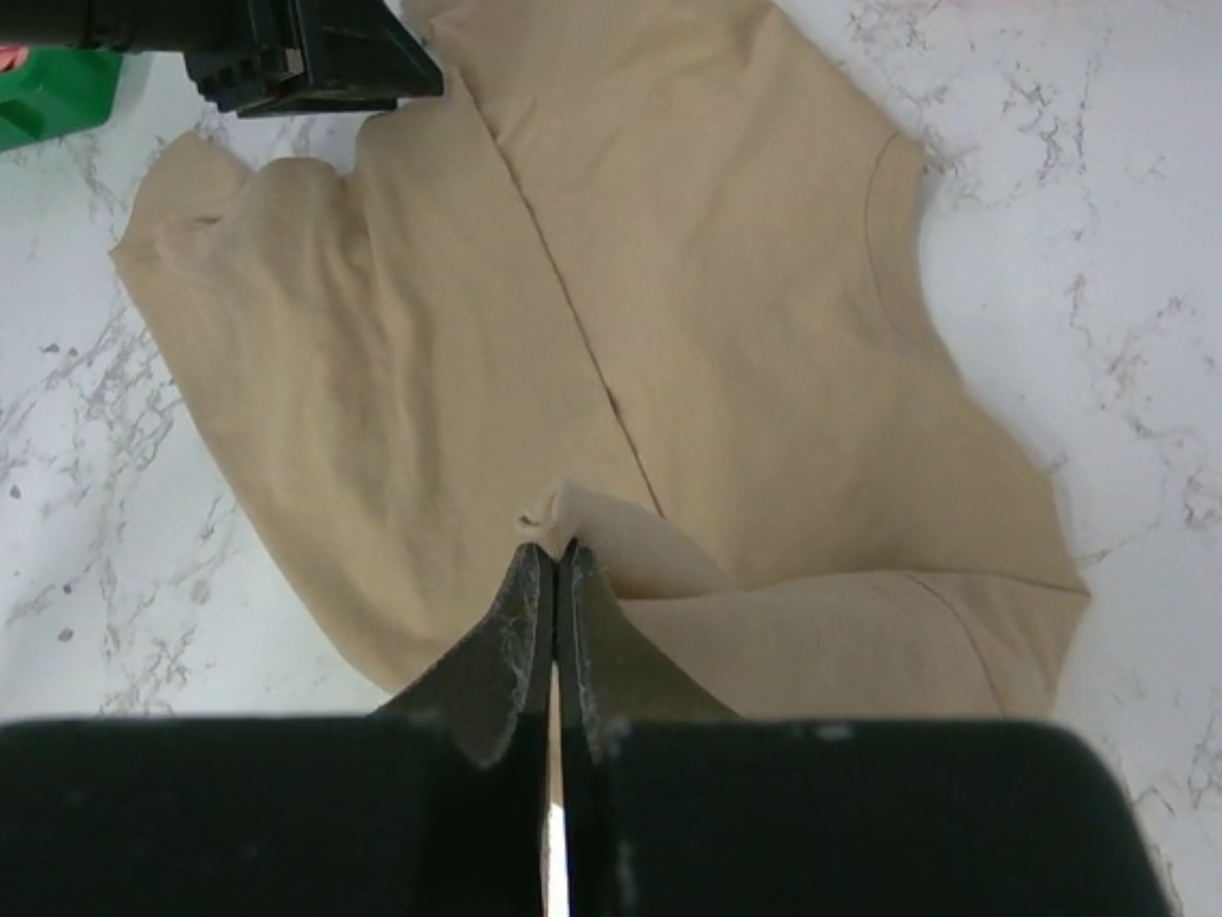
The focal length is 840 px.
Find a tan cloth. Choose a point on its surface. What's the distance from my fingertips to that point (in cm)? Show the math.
Where the fingertips would meet: pixel (559, 566), depth ≈ 14.9 cm
Tan cloth: pixel (613, 267), depth ≈ 38.2 cm
Forward = object depth − fingertip depth = 38.2 − 14.9 = 23.3 cm
Right of the fingertips ≈ 2.2 cm
Down from the fingertips ≈ -10.4 cm
Distance = √(forward² + right² + down²) = √(23.3² + 2.2² + (-10.4)²) = 25.6 cm
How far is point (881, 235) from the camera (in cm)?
34.0
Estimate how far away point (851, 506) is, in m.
0.315
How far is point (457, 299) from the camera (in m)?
0.408
